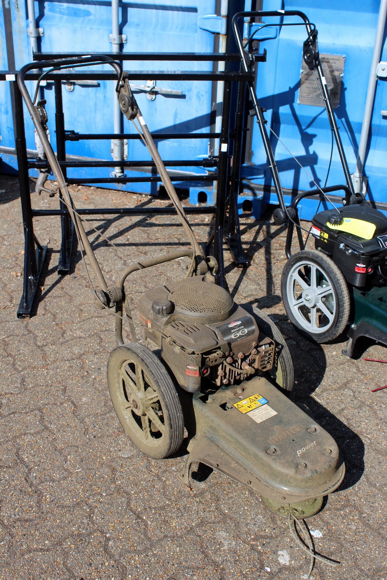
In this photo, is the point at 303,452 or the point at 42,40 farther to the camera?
the point at 42,40

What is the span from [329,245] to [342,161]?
990 mm

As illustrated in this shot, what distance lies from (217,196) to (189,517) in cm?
252

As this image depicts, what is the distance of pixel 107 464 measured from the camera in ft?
9.18

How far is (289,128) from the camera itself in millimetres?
5301

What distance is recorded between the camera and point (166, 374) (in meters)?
2.56

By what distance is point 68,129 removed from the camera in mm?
5891

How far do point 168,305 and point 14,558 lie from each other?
4.25 feet

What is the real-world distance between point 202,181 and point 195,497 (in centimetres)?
298

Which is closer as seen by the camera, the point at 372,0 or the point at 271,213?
the point at 372,0

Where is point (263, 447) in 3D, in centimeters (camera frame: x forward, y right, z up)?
(234, 31, -69)

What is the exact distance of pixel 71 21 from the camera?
5.52 m

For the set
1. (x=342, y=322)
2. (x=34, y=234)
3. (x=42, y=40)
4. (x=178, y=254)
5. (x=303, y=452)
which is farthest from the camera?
(x=42, y=40)

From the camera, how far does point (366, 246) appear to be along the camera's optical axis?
340 cm

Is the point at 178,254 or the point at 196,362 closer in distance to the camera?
the point at 196,362

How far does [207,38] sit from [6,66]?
241 centimetres

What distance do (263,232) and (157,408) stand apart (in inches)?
117

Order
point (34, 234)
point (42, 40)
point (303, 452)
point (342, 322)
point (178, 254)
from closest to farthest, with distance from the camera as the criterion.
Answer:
1. point (303, 452)
2. point (178, 254)
3. point (342, 322)
4. point (34, 234)
5. point (42, 40)

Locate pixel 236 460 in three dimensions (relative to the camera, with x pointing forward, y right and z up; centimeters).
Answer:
(241, 19, -77)

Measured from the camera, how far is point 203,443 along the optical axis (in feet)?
8.36

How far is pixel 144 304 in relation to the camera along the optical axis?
2.76 meters

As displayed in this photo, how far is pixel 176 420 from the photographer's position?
8.28 ft

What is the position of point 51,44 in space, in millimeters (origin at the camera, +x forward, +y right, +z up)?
(5664, -1499, 2589)
